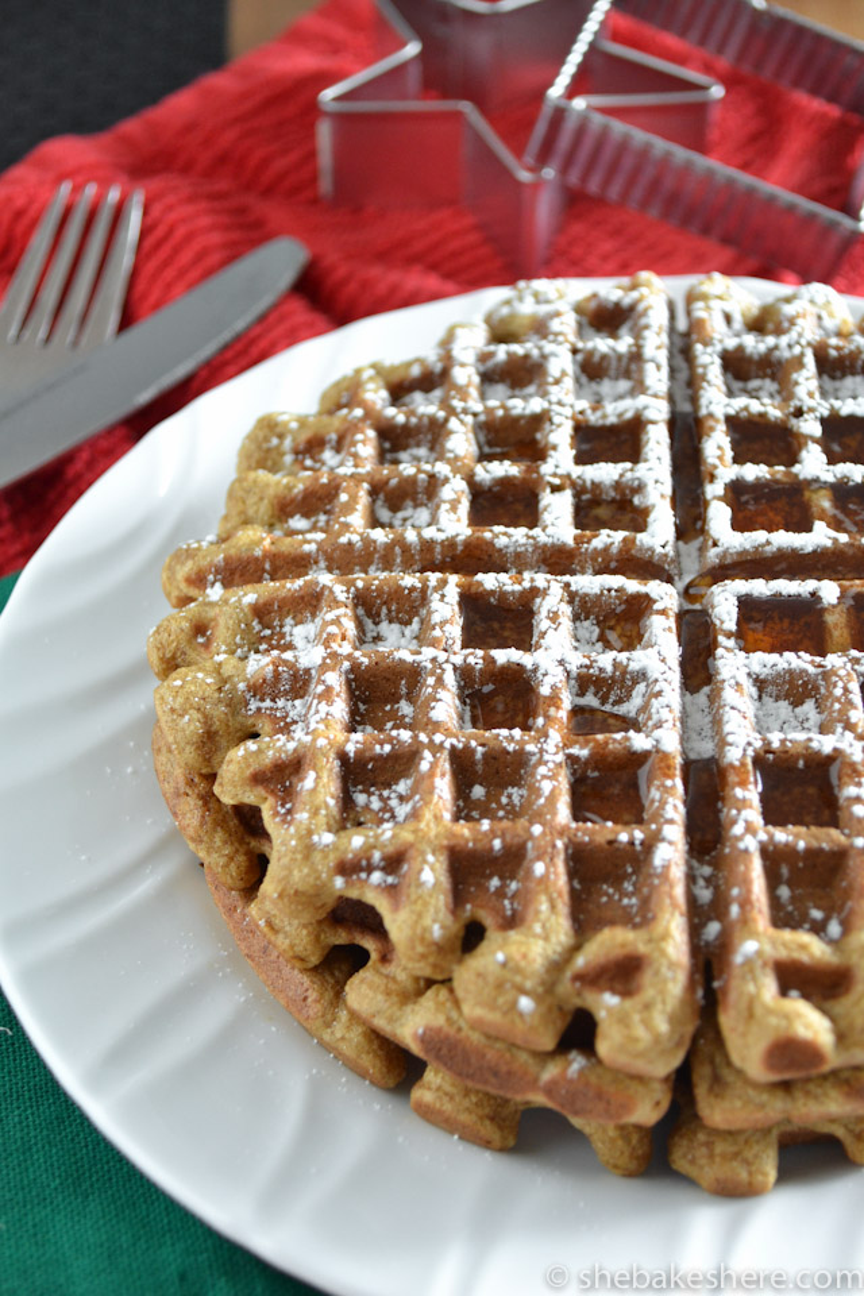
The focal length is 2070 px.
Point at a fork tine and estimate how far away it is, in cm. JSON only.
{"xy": [115, 276], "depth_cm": 47.5}
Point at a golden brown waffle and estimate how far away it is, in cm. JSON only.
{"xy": [450, 786], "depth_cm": 32.3}
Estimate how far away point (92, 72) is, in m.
0.59
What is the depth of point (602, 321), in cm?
39.6
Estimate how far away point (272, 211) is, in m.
0.50
